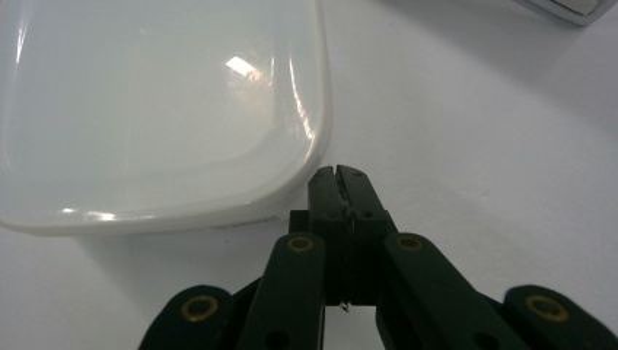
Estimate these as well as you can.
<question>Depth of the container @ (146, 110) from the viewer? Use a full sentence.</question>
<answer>From where the picture was taken, the container @ (146, 110) is about 17.0 cm away.</answer>
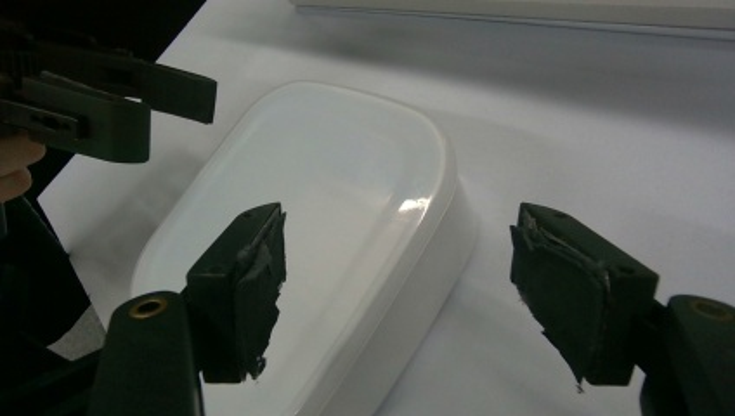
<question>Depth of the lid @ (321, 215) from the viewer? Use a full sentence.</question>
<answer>From where the picture was taken, the lid @ (321, 215) is about 12.9 cm away.</answer>
